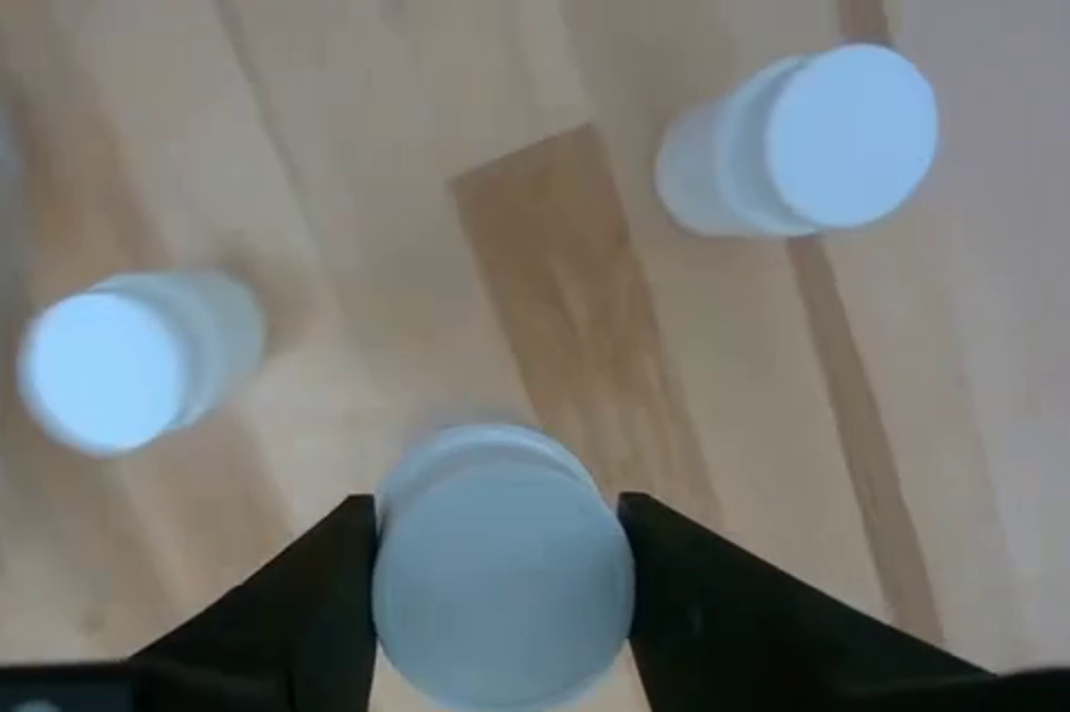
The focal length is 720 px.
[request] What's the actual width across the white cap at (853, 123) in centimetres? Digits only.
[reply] 3.5
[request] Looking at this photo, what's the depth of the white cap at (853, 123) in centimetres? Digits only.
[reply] 14.5
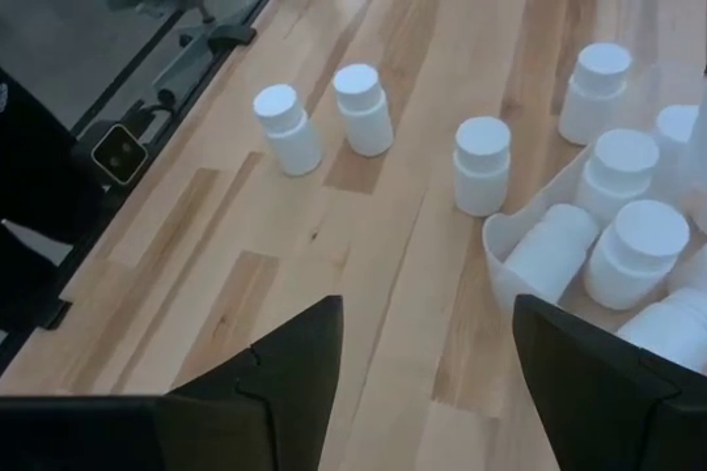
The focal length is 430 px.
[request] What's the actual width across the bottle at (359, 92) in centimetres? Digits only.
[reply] 3.7
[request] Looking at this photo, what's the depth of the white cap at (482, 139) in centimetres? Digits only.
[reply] 28.1
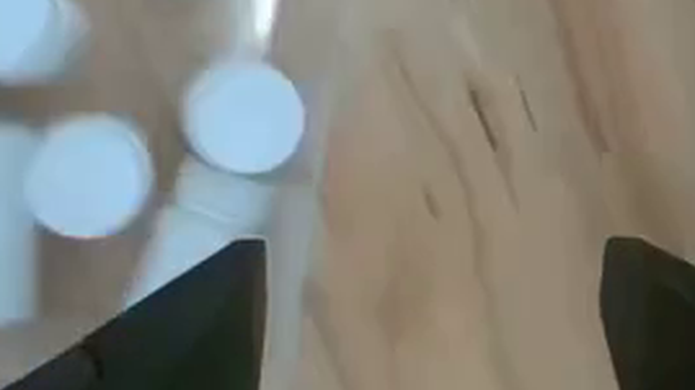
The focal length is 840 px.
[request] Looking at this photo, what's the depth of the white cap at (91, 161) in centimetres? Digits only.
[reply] 25.9
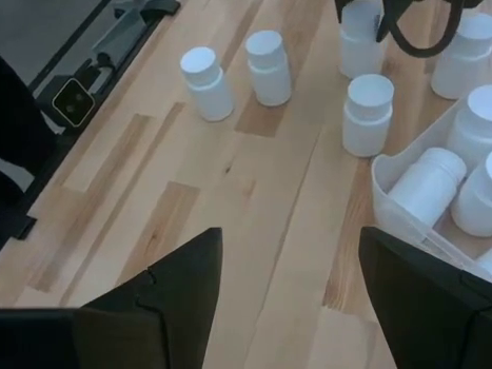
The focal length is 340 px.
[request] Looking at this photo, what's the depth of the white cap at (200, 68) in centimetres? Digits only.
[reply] 32.3
